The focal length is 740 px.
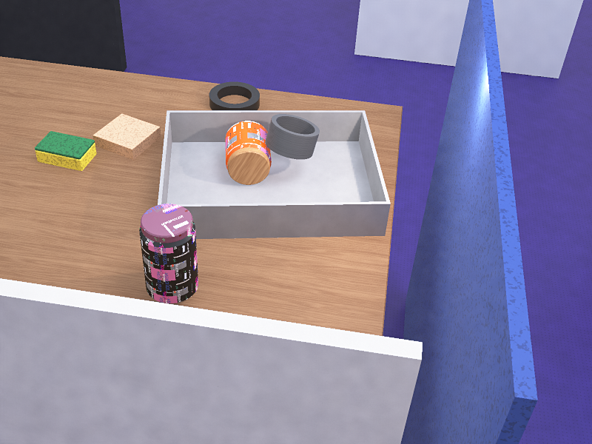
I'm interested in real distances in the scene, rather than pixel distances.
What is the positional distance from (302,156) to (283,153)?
0.037 meters

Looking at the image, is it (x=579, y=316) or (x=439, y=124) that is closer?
(x=579, y=316)

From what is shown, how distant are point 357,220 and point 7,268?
596mm

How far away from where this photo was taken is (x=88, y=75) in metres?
1.704

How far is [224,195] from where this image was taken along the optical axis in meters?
1.389

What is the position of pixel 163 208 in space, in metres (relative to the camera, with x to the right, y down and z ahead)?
(-0.204, -0.021, 1.131)

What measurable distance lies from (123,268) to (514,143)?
1862 mm

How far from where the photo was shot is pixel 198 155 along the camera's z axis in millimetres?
1481

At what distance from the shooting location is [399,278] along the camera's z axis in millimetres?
2141

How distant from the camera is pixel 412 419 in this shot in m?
1.470

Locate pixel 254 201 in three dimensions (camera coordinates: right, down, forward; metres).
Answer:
(-0.077, -0.038, 1.380)

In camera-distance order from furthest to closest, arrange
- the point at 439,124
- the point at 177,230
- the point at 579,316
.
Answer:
the point at 439,124 → the point at 579,316 → the point at 177,230

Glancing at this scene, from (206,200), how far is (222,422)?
0.675 m

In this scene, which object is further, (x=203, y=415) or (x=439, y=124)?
(x=439, y=124)

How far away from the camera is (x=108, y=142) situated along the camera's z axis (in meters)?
1.468

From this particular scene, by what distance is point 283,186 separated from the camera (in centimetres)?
142.0

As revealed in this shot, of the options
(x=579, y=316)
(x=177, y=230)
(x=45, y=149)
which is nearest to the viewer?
(x=177, y=230)

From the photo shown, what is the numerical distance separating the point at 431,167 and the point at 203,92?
3.704ft

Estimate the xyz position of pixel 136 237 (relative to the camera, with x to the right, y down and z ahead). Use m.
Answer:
(-0.280, 0.028, 1.293)

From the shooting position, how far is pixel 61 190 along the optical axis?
1.382 m

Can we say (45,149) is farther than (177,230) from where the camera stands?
Yes

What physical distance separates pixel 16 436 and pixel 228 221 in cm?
54.3

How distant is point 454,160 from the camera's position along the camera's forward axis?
4.471 ft
